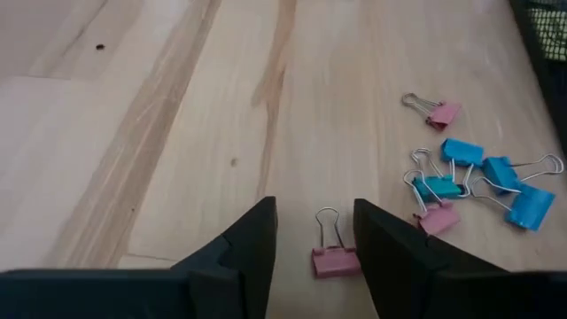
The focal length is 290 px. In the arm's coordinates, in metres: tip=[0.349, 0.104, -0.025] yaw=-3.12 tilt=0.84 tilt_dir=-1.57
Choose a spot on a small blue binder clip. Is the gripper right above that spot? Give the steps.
Small blue binder clip: pixel (532, 202)
Going straight down, the gripper lands at: (312, 210)
Error right in the image ≈ 0.082 m
Error up in the image ≈ 0.001 m
Image right, in the arm's axes = (cos(yaw), sin(yaw)) = (cos(-3.12), sin(-3.12)) = (-1.000, -0.022)
Image up, in the arm's axes = (-sin(yaw), cos(yaw)) = (0.022, -1.000)
Move = error right × image right + error up × image up = 0.082 × (-1.000, -0.022) + 0.001 × (0.022, -1.000) = (-0.082, -0.003) m
Target = tip + move = (0.349, 0.104) + (-0.082, -0.003) = (0.267, 0.101) m
Distance to move = √((-0.082)² + (-0.003)²) = 0.082 m
Lined up (within 0.02 m)? 0.082 ≥ 0.02, so no
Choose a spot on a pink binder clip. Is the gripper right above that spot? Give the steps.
Pink binder clip: pixel (335, 260)
Going straight down, the gripper lands at: (312, 210)
Error right in the image ≈ 0.008 m
Error up in the image ≈ -0.019 m
Image right, in the arm's axes = (cos(yaw), sin(yaw)) = (cos(-3.12), sin(-3.12)) = (-1.000, -0.022)
Image up, in the arm's axes = (-sin(yaw), cos(yaw)) = (0.022, -1.000)
Move = error right × image right + error up × image up = 0.008 × (-1.000, -0.022) + (-0.019) × (0.022, -1.000) = (-0.008, 0.019) m
Target = tip + move = (0.349, 0.104) + (-0.008, 0.019) = (0.341, 0.123) m
Distance to move = √((-0.008)² + 0.019²) = 0.021 m
Lined up (within 0.02 m)? 0.021 ≥ 0.02, so no
